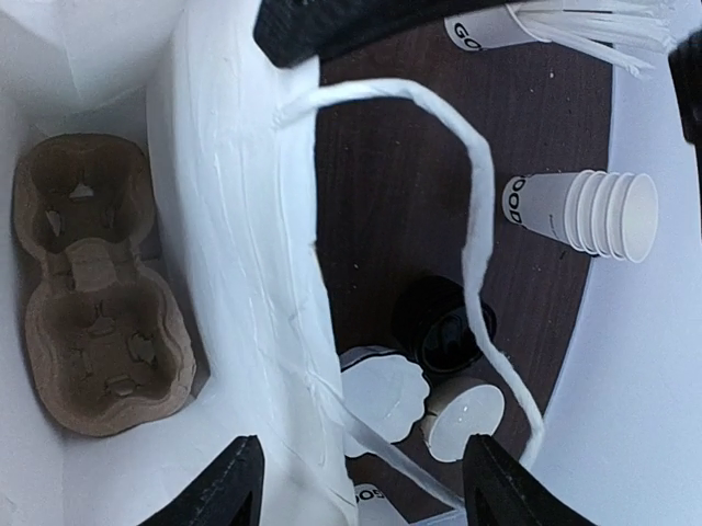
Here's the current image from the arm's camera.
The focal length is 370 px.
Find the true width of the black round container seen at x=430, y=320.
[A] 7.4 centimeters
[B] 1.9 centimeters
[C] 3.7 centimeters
A
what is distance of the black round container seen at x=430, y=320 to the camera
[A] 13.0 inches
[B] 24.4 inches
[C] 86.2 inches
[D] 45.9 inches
A
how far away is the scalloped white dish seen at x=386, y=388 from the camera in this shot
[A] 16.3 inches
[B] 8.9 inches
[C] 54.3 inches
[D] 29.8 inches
A
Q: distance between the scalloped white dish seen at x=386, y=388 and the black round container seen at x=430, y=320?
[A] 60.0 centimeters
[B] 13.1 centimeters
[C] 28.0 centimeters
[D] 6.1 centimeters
B
